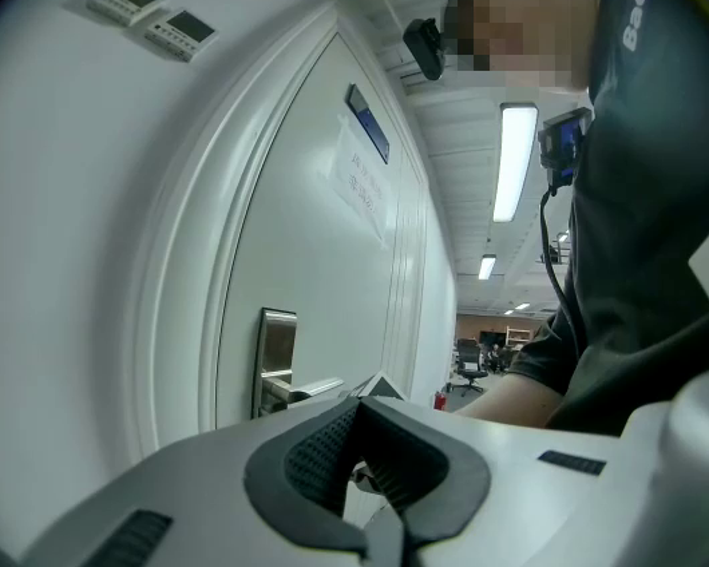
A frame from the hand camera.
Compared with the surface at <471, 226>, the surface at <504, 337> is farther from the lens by 1.58 m.
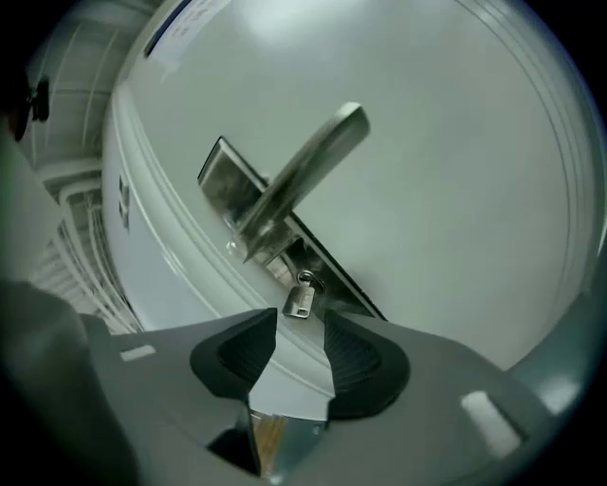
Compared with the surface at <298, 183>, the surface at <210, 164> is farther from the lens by 0.07 m.
